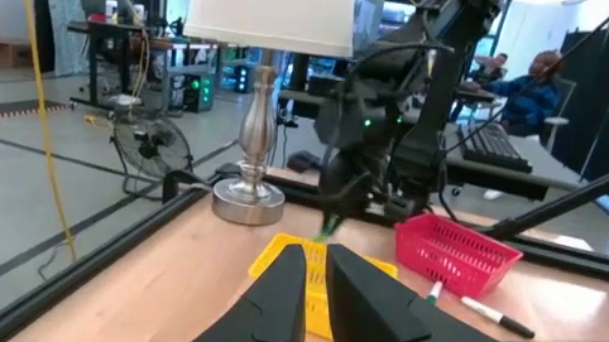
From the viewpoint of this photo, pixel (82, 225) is 6.8 feet away.
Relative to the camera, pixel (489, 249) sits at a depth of 2.1 feet.
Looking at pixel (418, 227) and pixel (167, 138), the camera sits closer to pixel (418, 227).
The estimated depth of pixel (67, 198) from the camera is 7.6 feet.
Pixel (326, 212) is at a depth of 1.9 feet.
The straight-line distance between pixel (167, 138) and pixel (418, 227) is 7.5 feet.
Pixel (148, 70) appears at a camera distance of 12.9 feet.
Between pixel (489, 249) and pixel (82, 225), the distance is 6.8 feet.
